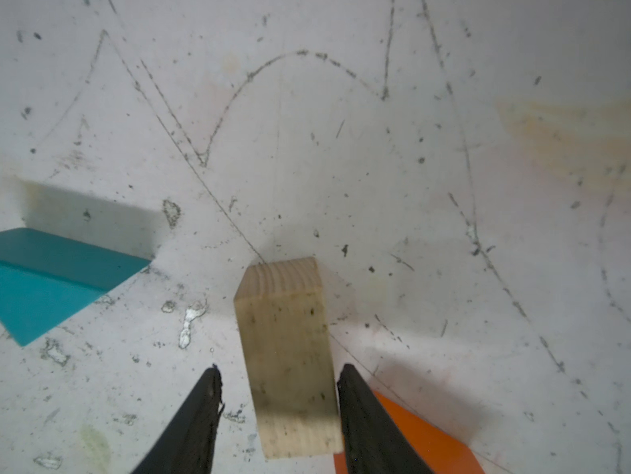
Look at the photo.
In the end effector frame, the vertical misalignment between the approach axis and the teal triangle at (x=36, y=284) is 3.4 cm up.
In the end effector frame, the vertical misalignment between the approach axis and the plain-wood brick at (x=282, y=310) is 3.2 cm up.
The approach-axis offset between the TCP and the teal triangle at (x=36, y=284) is 0.8 cm.
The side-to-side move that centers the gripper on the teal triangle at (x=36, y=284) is 7.9 cm left.
